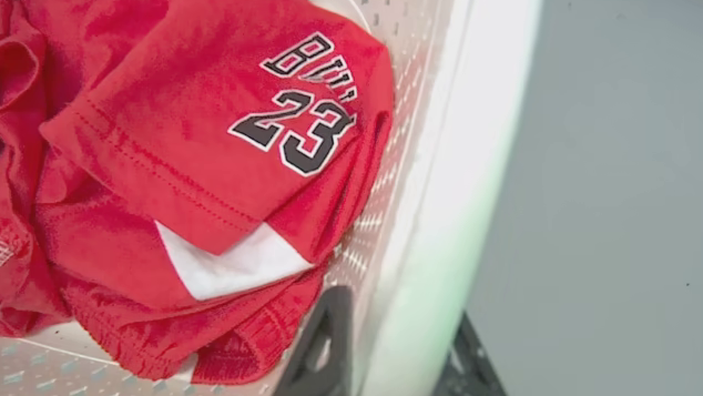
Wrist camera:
Prompt: Give me the range from the camera to pixel (x=577, y=169).
Response: 41.3 cm.

Prompt: Taking pixel (x=287, y=122) as the closer one, how much farther is pixel (x=567, y=333)?
Response: 15.5 cm.

Prompt: is the camera less than 80 cm away from pixel (x=511, y=356)
Response: Yes.

Prompt: What's the range from the camera to pixel (x=653, y=231)?
Response: 40.4 cm.

Prompt: How far does pixel (x=202, y=237) lie from the point of view of this shot?
Response: 23.0 cm.

Prompt: What is the true 3D distance from pixel (x=567, y=333) to pixel (x=653, y=231)?
Response: 10.3 cm.

Prompt: Depth to pixel (x=205, y=203), please.
Response: 23.1 cm.

